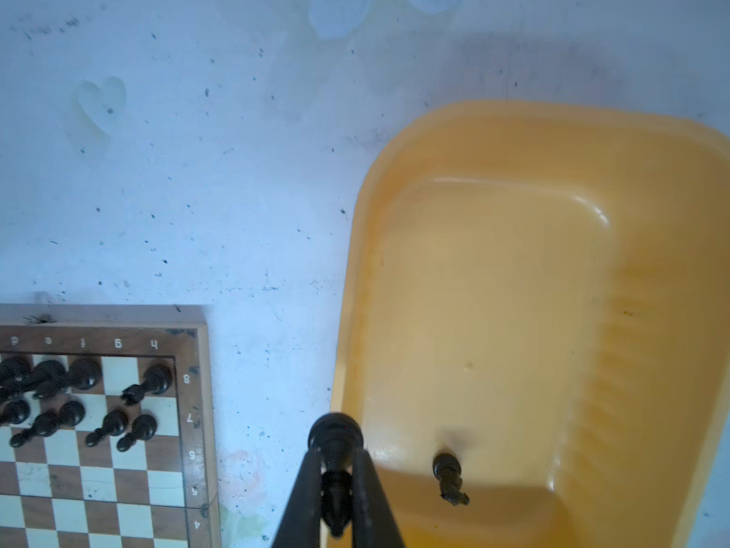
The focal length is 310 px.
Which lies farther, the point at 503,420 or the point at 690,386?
the point at 503,420

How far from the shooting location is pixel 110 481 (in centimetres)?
19.8

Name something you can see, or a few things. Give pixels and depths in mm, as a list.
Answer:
- tiny black plastic chessman (336, 469): 85 mm
- oblong yellow plastic tray (575, 120): 132 mm
- knight (450, 476): 196 mm

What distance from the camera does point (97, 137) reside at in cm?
19.3

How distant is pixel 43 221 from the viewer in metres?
0.197

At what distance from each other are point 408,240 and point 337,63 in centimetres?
10.7

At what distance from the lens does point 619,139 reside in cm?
13.9

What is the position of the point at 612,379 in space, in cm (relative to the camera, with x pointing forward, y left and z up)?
(18.8, -13.9, -5.6)

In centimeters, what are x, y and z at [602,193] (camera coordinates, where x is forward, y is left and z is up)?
(18.8, -13.0, 4.1)

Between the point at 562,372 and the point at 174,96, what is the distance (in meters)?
0.292

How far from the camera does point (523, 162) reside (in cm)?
17.4

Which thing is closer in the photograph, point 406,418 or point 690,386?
point 690,386

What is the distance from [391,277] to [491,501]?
15.8cm

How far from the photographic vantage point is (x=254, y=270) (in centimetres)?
20.1

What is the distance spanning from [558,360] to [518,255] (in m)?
0.067

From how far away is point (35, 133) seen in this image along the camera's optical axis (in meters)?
0.192

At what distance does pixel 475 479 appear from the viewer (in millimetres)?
212
